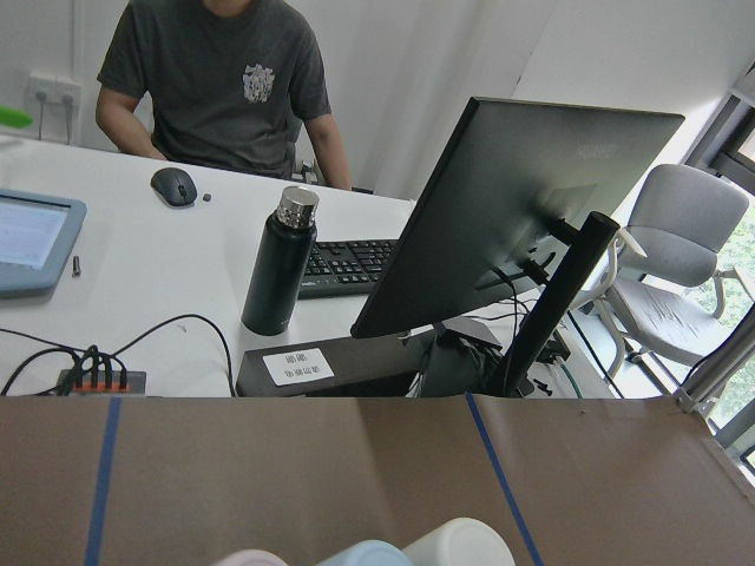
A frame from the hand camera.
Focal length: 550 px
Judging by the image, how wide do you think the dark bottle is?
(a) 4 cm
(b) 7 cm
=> b
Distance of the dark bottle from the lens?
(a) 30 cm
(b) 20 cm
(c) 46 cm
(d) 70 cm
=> d
